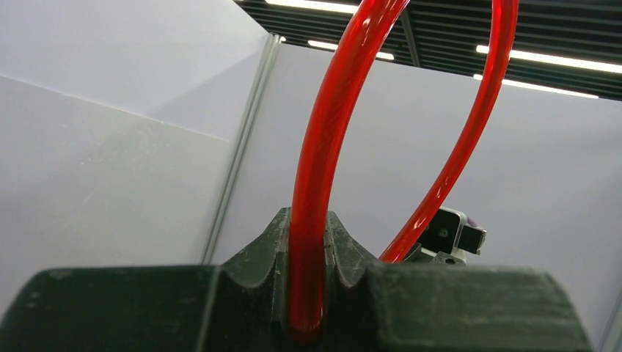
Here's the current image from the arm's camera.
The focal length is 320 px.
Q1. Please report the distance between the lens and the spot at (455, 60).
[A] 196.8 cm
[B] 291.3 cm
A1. B

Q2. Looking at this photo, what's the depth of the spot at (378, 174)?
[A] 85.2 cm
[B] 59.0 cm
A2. A

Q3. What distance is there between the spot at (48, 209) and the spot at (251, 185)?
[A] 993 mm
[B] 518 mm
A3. B

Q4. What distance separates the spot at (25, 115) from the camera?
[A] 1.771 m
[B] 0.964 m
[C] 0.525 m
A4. C

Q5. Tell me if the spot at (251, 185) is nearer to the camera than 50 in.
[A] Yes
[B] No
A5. A

